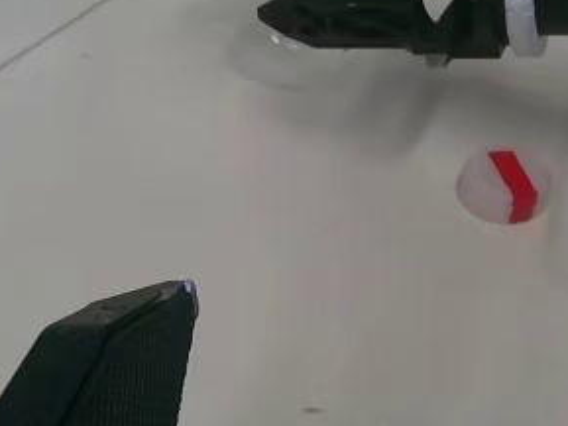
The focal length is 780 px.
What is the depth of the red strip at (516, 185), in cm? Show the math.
Physical size ≈ 2.9 cm
Opposite edges: (506, 151), (527, 218)
Size in the image = √((527 - 506)² + (218 - 151)²) = 70 px
Depth = focal length · physical size / size in the image = 780 · 2.9 / 70 = 32.3 cm
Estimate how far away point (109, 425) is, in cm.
7.3
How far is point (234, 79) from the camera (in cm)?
38.0
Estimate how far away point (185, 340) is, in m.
0.10
